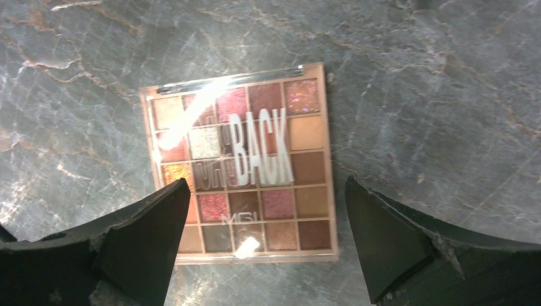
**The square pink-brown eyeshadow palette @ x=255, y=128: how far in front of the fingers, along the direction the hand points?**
Approx. 28 mm.

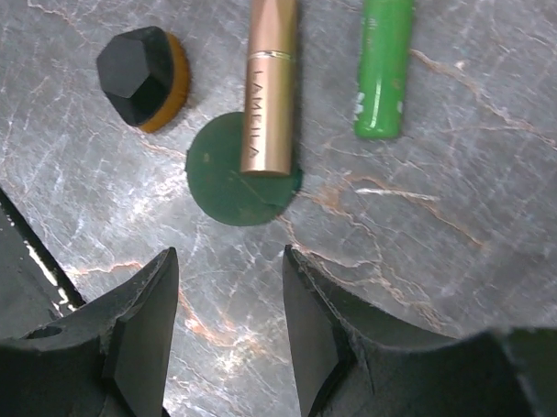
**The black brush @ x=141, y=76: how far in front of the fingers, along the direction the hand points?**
Approx. 57 mm.

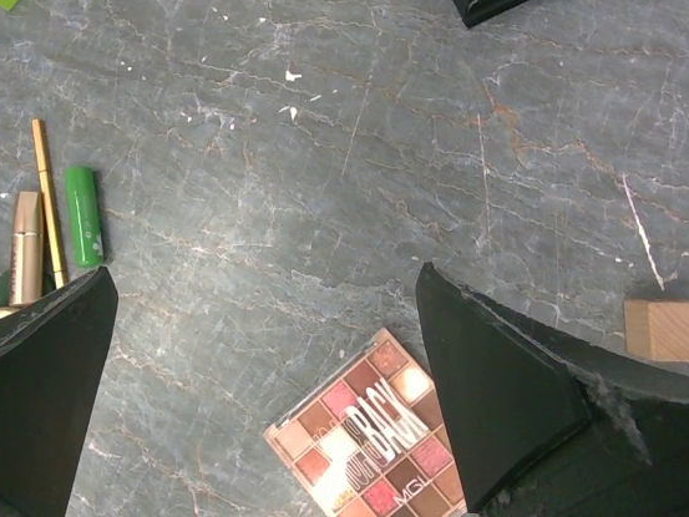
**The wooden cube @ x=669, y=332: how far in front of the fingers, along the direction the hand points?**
Approx. 47 mm.

